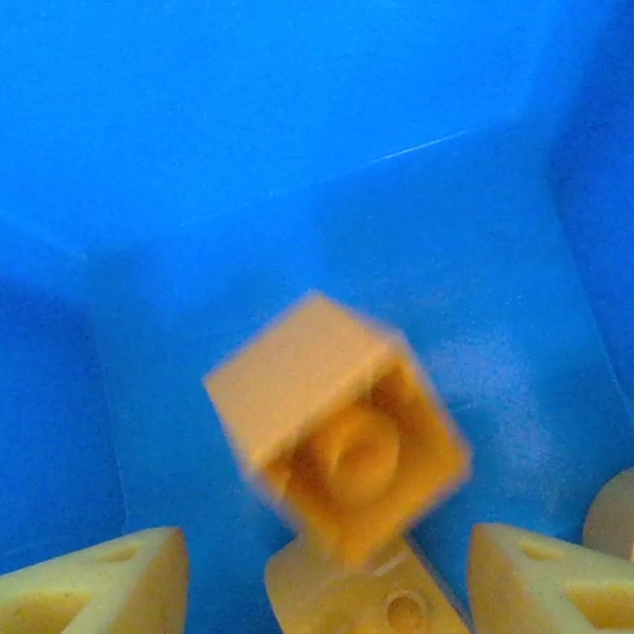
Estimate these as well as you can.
Input: Measure the gap from the fingertips to the containers at column 281, row 115.
Output: roughly 9 cm
